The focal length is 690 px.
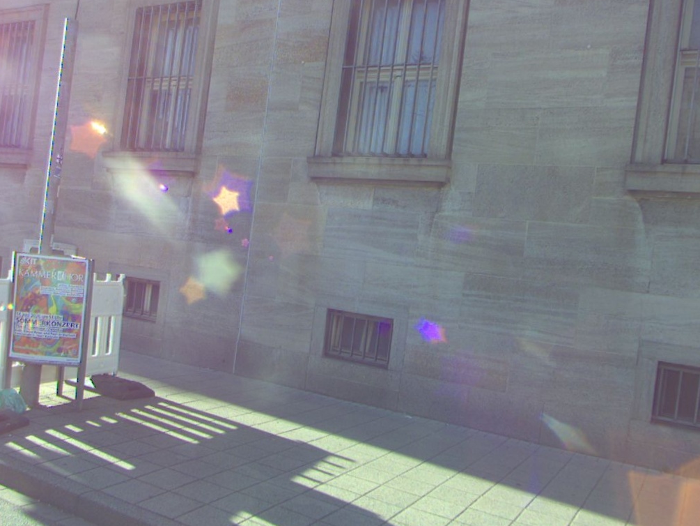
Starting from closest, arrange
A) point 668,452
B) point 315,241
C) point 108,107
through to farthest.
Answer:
point 668,452 → point 315,241 → point 108,107

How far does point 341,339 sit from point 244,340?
1.23 m

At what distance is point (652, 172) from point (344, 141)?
130 inches

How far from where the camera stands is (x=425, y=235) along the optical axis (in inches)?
288

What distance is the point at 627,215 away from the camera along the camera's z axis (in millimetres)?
6465

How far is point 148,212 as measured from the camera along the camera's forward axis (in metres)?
9.11

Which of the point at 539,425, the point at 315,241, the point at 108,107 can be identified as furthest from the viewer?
the point at 108,107

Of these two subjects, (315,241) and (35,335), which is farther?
(315,241)

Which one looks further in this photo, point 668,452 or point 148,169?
point 148,169

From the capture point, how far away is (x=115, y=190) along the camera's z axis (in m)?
9.40

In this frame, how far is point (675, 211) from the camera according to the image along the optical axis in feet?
20.7

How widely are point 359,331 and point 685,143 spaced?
3690mm

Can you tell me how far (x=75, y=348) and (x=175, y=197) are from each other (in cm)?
359

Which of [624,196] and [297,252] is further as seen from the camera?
[297,252]

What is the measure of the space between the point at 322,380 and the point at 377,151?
8.44ft

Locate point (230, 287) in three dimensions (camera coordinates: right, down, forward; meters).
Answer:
(-1.49, 0.30, 8.40)

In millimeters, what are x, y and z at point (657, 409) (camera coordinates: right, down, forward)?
(2751, 1265, 6391)

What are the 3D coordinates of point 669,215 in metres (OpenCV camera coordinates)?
(2.80, -0.39, 6.31)

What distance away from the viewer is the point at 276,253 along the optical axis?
8.14 m

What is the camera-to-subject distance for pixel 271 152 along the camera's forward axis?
8291 mm

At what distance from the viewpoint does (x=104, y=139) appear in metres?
9.58

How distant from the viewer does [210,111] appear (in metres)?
8.72

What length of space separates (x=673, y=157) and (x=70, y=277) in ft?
17.9
